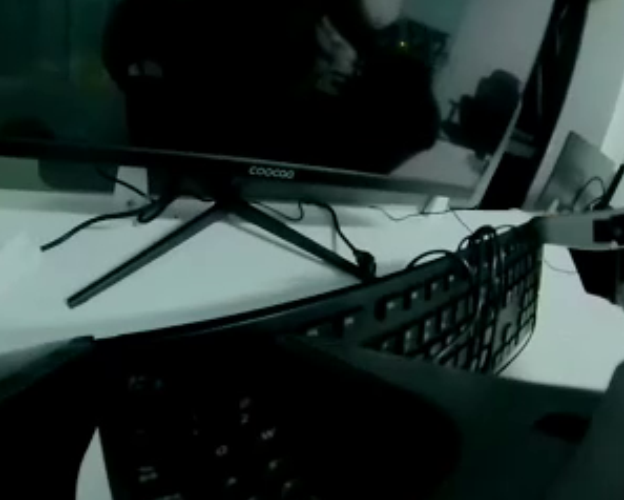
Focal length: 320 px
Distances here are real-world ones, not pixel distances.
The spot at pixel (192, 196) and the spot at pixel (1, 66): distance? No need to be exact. approx. 26 centimetres
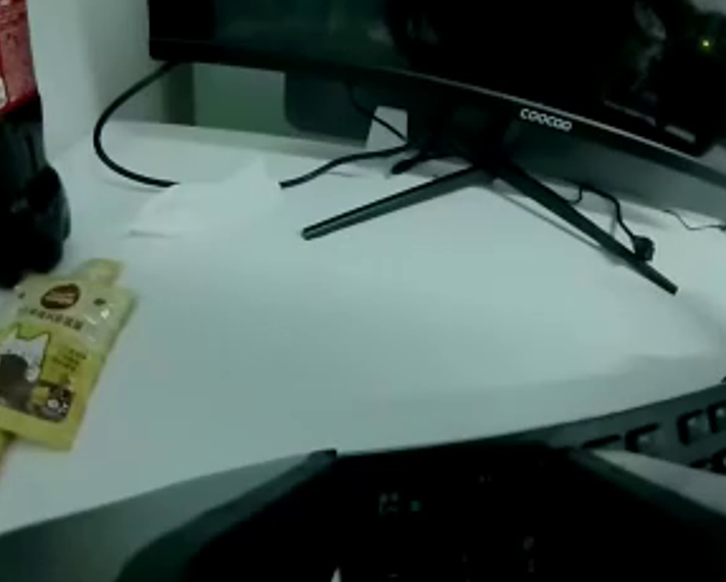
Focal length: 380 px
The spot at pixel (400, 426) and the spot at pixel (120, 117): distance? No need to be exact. approx. 48 centimetres
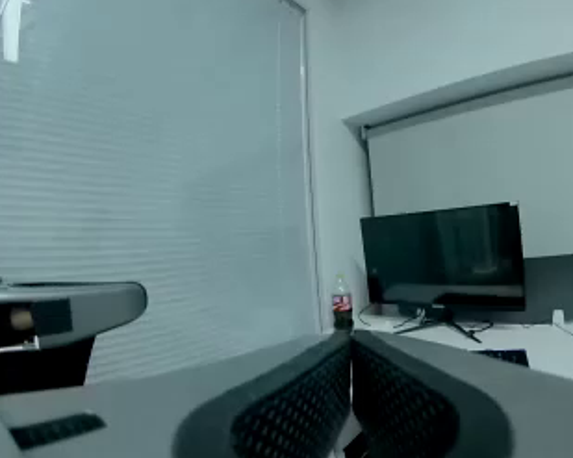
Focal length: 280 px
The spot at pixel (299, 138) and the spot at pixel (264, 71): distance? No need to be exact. approx. 35 centimetres
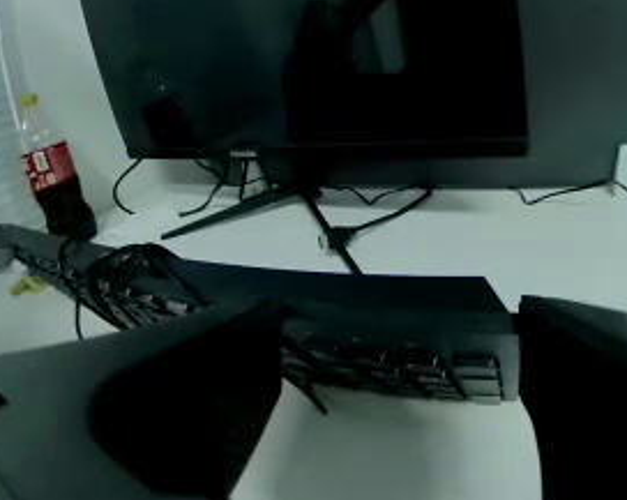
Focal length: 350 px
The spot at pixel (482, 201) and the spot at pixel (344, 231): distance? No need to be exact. approx. 17 centimetres
